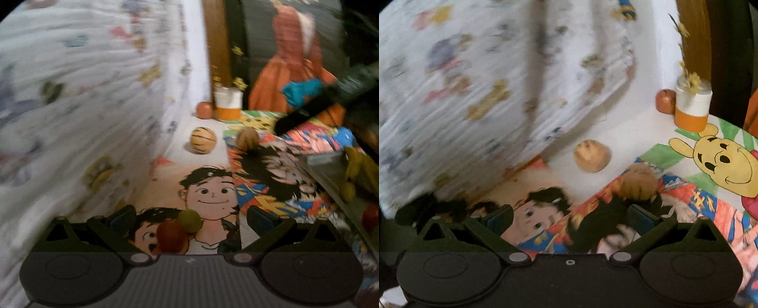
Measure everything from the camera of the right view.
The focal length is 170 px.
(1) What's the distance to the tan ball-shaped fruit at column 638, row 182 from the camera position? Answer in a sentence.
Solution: The tan ball-shaped fruit at column 638, row 182 has a depth from the camera of 0.211 m.
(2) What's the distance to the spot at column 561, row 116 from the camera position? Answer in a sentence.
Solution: The spot at column 561, row 116 has a depth from the camera of 0.285 m.
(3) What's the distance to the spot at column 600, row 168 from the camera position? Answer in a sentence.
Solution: The spot at column 600, row 168 has a depth from the camera of 0.283 m.
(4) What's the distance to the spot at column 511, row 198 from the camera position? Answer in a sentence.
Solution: The spot at column 511, row 198 has a depth from the camera of 0.286 m.
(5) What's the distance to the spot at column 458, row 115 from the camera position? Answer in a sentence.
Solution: The spot at column 458, row 115 has a depth from the camera of 0.193 m.
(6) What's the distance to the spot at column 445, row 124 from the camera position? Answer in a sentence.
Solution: The spot at column 445, row 124 has a depth from the camera of 0.189 m.
